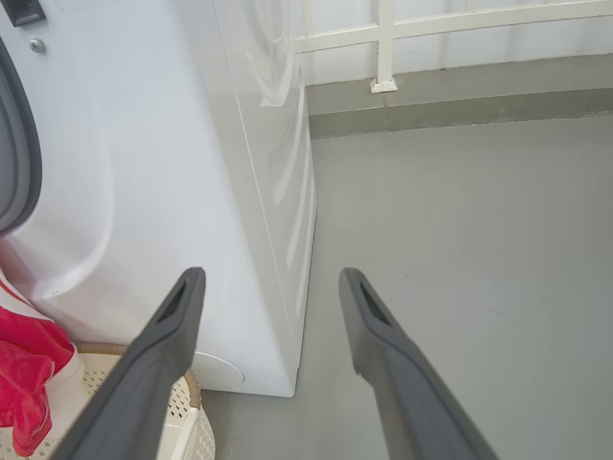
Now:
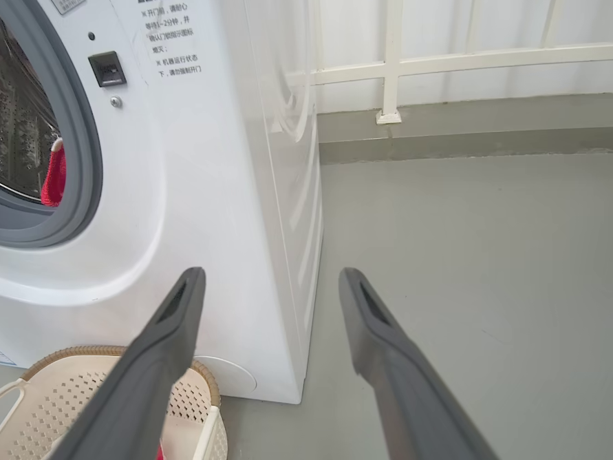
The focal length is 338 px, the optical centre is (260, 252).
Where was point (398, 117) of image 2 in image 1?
[393, 85]
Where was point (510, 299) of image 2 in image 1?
[518, 274]
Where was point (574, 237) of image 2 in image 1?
[585, 206]
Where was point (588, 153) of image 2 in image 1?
[596, 117]
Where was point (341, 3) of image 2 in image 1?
out of view
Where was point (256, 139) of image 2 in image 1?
[216, 85]
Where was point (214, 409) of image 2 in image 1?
[194, 410]
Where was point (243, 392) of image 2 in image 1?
[230, 386]
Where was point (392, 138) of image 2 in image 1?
[388, 106]
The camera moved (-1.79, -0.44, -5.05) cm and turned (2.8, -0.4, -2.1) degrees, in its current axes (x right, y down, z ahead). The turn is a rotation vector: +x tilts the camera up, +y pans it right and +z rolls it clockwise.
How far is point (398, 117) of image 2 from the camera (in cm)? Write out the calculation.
Match in image 1: (393, 85)
Lens distortion: small
Corrected for the turn = (393, 85) rotated by (-2.8, 0.4, 2.1) degrees = (398, 110)
Disparity in y = 110 - 117 = -7 px, too small to triangulate
Depth ~ 105.3 cm
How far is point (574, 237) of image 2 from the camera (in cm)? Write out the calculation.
Match in image 1: (585, 206)
Lens distortion: too large to triangulate
Depth ~ 66.2 cm
